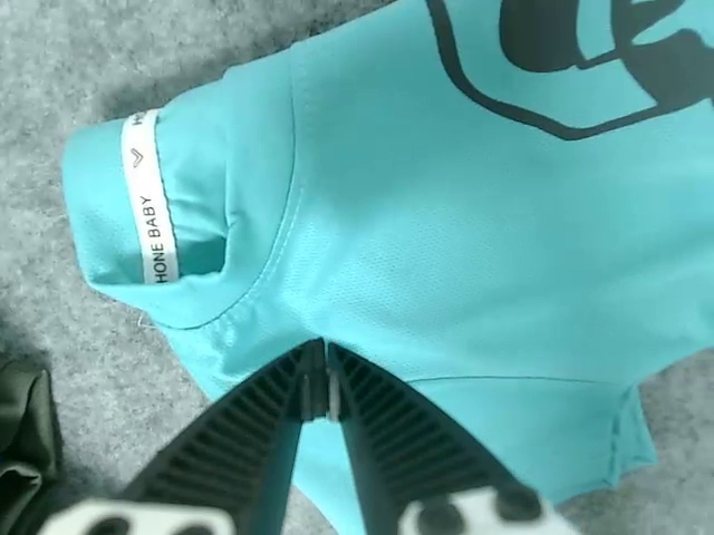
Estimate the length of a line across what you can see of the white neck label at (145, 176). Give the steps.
True span ≈ 4.9 cm
Edge pixels: (138, 114), (158, 282)
Span in the image = √((158 − 138)² + (282 − 114)²) = 169 px
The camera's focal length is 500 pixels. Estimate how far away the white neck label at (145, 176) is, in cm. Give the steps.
Depth = focal length × true span ÷ span in the image = 500 × 4.9 ÷ 169 = 14.5 cm
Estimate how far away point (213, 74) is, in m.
0.162
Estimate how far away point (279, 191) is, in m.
0.151
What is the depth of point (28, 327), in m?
0.189
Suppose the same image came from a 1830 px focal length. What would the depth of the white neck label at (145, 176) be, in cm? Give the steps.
Depth = focal length × true span ÷ span in the image = 1830 × 4.9 ÷ 169 = 53.1 cm
